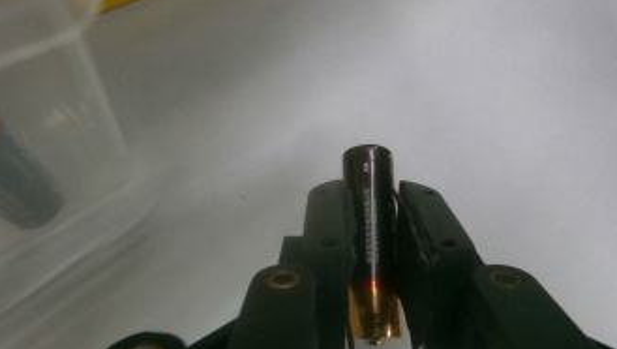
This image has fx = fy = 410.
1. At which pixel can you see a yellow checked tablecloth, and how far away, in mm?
I'd need a view that shows the yellow checked tablecloth, and this one doesn't.
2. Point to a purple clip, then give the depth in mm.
I can't find the purple clip in this picture.
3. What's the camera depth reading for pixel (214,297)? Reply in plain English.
Its depth is about 122 mm.
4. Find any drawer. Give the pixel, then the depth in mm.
I can't find the drawer in this picture.
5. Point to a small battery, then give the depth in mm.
(370,239), 95 mm
